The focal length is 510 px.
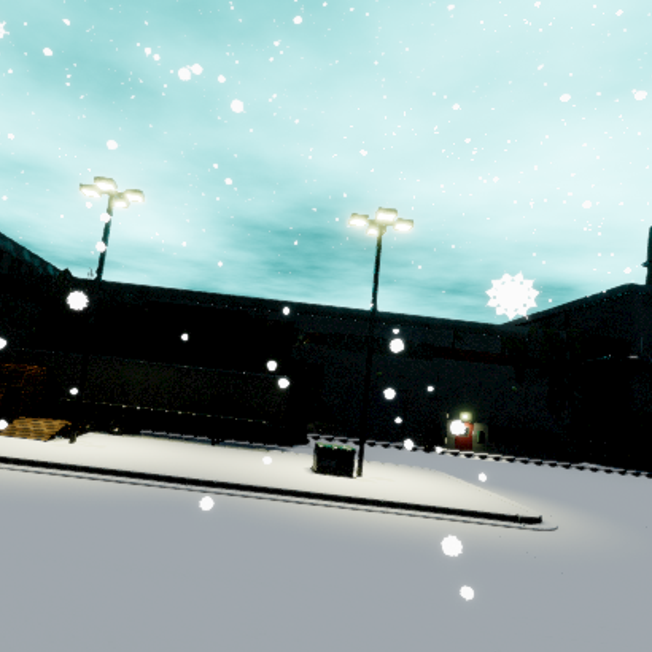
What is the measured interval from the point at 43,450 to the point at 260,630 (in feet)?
41.2

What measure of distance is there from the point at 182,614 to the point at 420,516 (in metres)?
9.35

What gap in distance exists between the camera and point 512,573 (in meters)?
9.90

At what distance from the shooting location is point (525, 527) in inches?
568

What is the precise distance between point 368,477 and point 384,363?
25.4m

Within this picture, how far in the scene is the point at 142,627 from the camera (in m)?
5.47

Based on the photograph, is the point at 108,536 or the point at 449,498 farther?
the point at 449,498

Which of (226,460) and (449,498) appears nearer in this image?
(449,498)

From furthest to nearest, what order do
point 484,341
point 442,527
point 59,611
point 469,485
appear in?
point 484,341 → point 469,485 → point 442,527 → point 59,611

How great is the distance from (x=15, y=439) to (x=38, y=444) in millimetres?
1200

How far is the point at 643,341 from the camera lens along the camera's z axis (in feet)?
155

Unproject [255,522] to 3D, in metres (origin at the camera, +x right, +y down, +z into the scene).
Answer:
(-1.60, 4.32, 10.99)

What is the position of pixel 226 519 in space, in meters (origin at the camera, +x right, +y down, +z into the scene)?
(-2.22, 4.24, 10.91)

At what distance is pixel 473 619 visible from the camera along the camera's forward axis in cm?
729

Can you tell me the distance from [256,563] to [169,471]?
717 centimetres

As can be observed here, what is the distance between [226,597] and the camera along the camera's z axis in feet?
21.9

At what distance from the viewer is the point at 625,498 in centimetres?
2540

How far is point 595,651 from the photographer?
22.5 ft

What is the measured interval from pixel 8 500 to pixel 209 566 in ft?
17.3

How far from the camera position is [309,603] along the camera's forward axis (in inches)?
272

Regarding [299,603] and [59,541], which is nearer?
[299,603]

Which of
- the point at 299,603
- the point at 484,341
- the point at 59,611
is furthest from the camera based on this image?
the point at 484,341

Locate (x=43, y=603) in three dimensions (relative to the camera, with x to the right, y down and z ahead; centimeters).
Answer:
(-335, 329, 565)
